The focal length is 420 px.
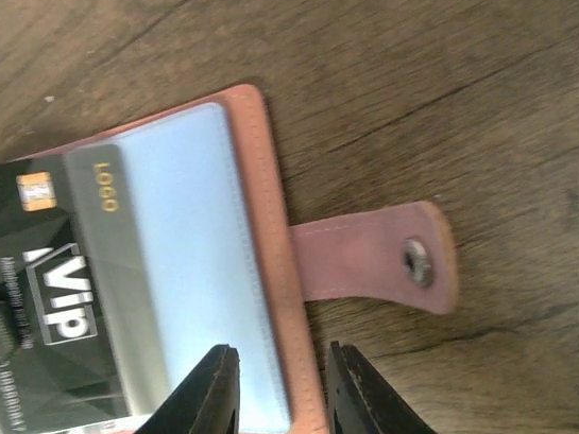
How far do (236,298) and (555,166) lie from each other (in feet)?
0.282

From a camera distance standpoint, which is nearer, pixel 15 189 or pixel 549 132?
pixel 549 132

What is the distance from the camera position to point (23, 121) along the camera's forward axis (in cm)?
14.4

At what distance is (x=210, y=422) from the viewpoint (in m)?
0.060

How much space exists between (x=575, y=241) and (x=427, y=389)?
52 mm

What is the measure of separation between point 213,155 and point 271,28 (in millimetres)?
39

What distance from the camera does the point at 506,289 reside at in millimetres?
103

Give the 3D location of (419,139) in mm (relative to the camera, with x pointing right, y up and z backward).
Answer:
(33, 20, -106)

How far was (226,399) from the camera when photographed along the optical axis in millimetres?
70

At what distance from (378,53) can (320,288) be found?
0.064 metres

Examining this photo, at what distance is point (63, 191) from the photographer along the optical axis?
12.2 cm

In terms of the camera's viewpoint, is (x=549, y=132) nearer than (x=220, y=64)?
Yes

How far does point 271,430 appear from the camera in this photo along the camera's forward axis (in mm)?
115

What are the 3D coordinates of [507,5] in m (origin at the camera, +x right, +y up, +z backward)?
(0.051, 0.049, -0.098)

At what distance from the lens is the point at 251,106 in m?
0.115

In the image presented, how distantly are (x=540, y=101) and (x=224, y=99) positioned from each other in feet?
0.259

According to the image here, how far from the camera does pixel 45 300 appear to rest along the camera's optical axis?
0.123m

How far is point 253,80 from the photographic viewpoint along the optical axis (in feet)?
0.386

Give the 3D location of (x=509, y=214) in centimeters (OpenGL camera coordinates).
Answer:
(5.3, 0.0, -10.1)

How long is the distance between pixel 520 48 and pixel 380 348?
0.082 metres

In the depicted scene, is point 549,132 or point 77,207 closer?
point 549,132
